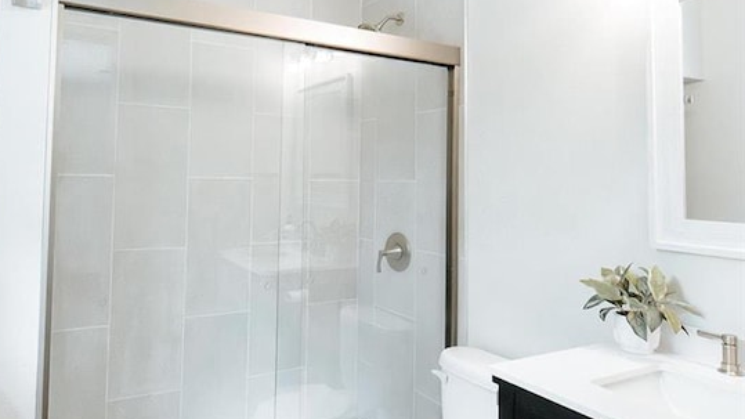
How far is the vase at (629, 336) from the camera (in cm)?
148.2
